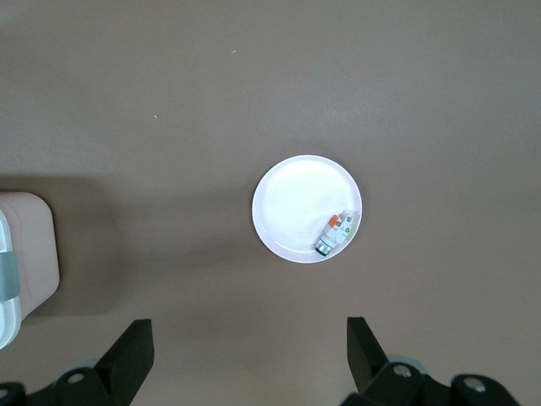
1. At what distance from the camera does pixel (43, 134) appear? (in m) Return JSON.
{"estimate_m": 0.559}
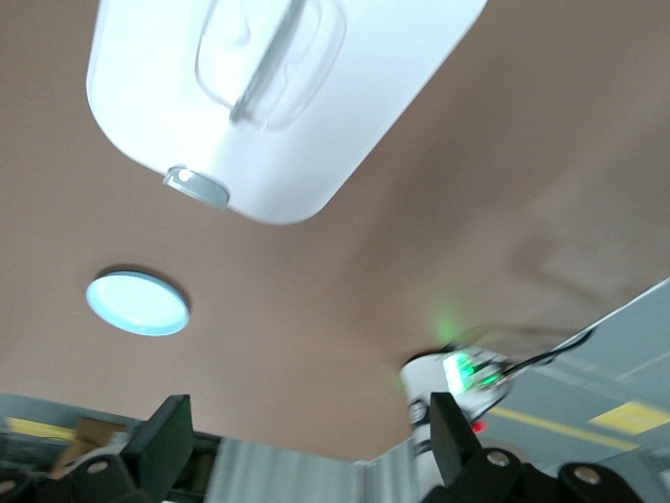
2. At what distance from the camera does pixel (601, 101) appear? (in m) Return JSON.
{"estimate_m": 0.486}
